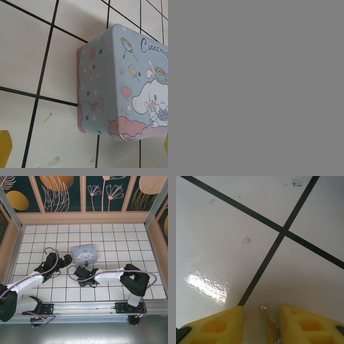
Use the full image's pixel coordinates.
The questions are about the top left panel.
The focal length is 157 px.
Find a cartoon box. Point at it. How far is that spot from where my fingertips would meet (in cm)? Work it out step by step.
Where the fingertips would meet: at (88, 138), depth ≈ 9.4 cm
Cartoon box: at (134, 80), depth ≈ 17.8 cm
Forward = object depth − fingertip depth = 17.8 − 9.4 = 8.4 cm
Right of the fingertips ≈ 5.4 cm
Down from the fingertips ≈ -3.5 cm
Straight-line distance = √(forward² + right² + down²) = √(8.4² + 5.4² + (-3.5)²) = 10.6 cm
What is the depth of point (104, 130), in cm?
16.7
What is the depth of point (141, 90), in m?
0.18
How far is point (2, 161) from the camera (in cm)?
8.7
